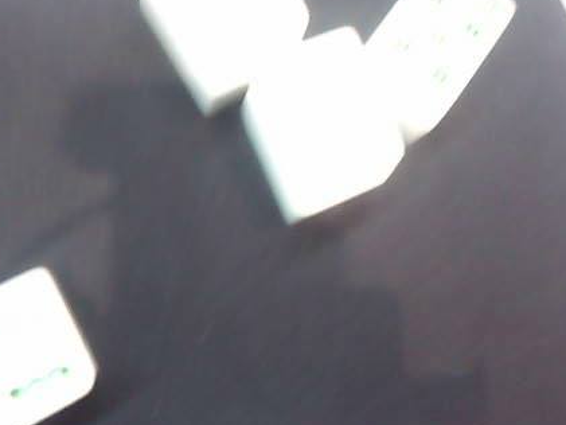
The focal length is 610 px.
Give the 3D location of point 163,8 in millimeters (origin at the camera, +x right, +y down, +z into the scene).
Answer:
(-37, -62, 187)

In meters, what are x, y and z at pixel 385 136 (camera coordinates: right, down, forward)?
(0.032, -0.024, 0.193)

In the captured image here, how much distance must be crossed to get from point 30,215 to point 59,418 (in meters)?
0.062

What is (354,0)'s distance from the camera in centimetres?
22.3

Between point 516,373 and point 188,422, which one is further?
point 516,373

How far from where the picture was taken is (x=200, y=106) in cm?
20.3

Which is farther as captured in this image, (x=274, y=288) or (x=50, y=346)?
(x=274, y=288)

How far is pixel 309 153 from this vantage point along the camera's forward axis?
0.187 metres

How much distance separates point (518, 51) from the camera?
9.32 inches

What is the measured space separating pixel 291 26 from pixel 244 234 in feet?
0.220

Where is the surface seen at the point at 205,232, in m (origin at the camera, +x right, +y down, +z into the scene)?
(-0.025, 0.006, 0.197)

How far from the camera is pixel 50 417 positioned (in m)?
0.177

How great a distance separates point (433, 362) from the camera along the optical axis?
0.690ft

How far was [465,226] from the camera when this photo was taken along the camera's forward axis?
0.221 metres

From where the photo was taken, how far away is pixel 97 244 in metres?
0.188

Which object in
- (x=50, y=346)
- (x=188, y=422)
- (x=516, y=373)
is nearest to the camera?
(x=50, y=346)

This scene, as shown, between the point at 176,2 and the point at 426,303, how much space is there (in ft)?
0.419

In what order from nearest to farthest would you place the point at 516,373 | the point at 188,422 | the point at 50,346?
the point at 50,346 < the point at 188,422 < the point at 516,373

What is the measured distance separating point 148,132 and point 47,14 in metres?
0.049

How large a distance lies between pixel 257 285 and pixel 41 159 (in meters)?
0.079

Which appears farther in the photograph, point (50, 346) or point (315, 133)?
point (315, 133)

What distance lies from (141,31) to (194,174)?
5.0cm

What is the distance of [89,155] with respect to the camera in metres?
0.191
